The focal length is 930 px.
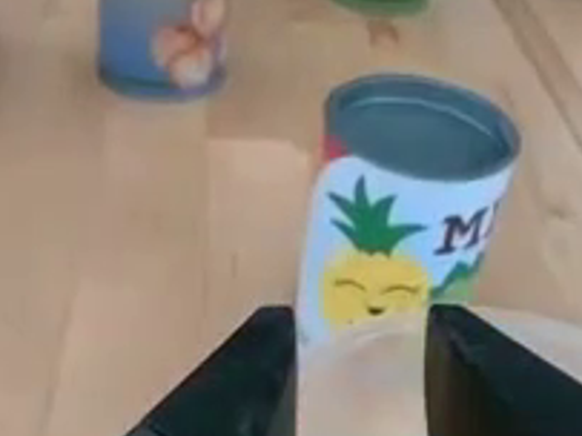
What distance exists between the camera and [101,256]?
35.4 cm

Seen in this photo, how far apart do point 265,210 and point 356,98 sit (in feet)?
0.311

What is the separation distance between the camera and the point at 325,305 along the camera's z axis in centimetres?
32.1

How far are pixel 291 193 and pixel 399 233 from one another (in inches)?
4.76

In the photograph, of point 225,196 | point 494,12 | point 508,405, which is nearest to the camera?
point 508,405

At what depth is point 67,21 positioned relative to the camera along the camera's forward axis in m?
0.515

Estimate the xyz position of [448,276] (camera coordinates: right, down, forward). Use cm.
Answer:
(5.1, 1.9, 30.3)

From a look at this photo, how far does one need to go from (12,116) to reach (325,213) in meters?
0.191

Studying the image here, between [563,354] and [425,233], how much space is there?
0.054m

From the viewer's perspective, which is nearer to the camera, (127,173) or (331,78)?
(127,173)

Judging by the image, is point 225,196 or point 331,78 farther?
point 331,78

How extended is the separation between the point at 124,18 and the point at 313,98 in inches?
4.14

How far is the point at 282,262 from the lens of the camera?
36.7 centimetres

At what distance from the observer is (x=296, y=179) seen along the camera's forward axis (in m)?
0.414

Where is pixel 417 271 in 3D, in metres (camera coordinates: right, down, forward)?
(0.040, 0.017, 0.298)

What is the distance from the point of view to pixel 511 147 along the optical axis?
0.295m

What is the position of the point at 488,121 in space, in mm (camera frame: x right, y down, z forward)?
(65, -32, 308)

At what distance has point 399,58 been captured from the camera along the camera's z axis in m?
0.529

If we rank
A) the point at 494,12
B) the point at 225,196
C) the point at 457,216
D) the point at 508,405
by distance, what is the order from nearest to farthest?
the point at 508,405 → the point at 457,216 → the point at 225,196 → the point at 494,12

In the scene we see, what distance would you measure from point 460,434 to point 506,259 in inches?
12.03

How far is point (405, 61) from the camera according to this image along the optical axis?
1.728 ft

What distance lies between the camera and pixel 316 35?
537 mm

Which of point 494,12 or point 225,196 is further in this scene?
point 494,12
